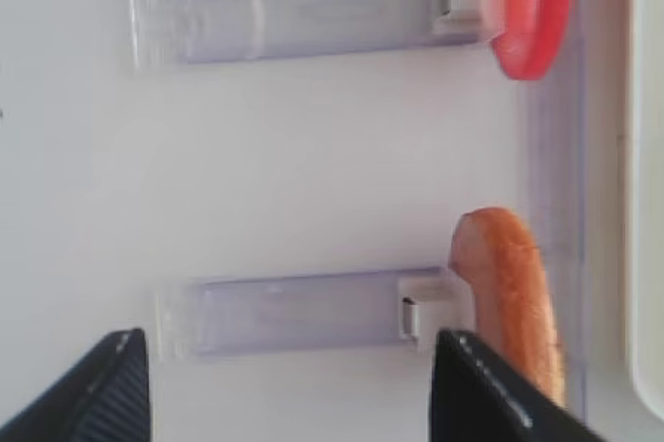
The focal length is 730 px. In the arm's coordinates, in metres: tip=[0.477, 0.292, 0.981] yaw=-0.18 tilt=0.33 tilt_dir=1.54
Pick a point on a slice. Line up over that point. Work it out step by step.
Slice: pixel (496, 256)
Going straight down, the gripper lands at: (305, 231)
Error right in the picture ≈ 0.063 m
Error up in the picture ≈ 0.000 m
Picture right, in the arm's axes = (cos(yaw), sin(yaw)) = (cos(-0.18), sin(-0.18)) = (0.984, -0.179)
Picture up, in the arm's axes = (-sin(yaw), cos(yaw)) = (0.179, 0.984)
Move = error right · picture right + error up · picture up = 0.063 · (0.984, -0.179) + 0.000 · (0.179, 0.984) = (0.062, -0.011) m
Goal = tip + move = (0.477, 0.292) + (0.062, -0.011) = (0.539, 0.281) m
Distance to move = √(0.062² + (-0.011)²) = 0.063 m
Lined up before moving (within 0.02 m)? 0.063 ≥ 0.02, so no
